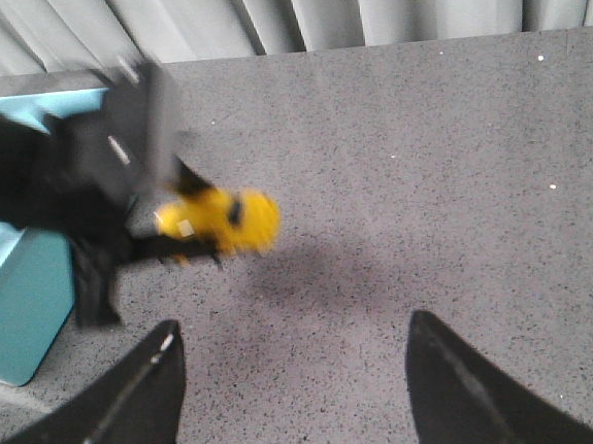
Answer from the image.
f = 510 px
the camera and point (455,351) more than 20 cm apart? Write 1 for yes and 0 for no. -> 0
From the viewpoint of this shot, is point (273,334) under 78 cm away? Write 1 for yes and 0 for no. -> 1
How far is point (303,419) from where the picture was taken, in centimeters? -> 37.8 cm
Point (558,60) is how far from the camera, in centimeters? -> 53.5 cm
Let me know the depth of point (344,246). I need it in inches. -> 18.3 in
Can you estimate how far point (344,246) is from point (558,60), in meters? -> 0.307 m
